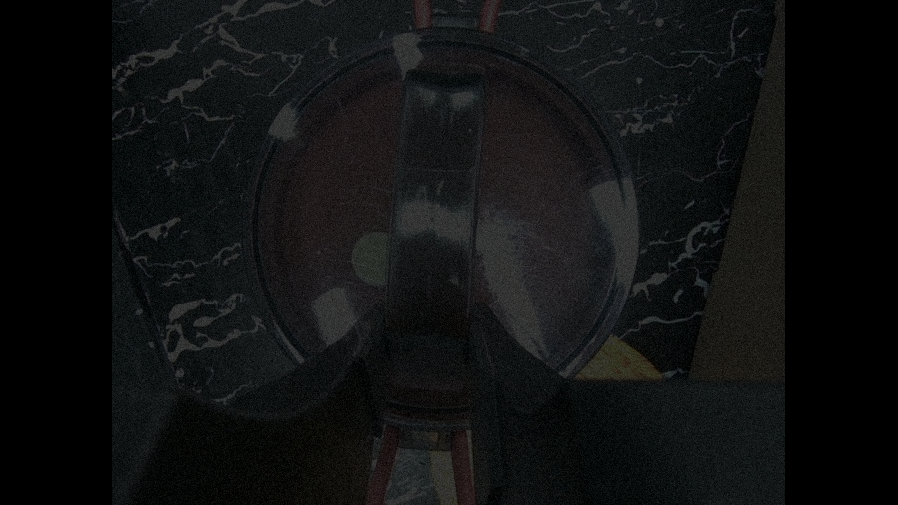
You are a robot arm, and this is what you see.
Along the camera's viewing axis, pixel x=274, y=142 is 16.5cm out.
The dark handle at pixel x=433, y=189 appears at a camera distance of 12.9cm.
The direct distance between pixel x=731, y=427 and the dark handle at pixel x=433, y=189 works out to 10.5cm.
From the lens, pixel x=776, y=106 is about 30.5cm away.
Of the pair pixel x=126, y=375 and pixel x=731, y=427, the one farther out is pixel x=126, y=375.
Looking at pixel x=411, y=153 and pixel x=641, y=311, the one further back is pixel x=641, y=311.
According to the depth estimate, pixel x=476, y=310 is 13.2cm from the camera.
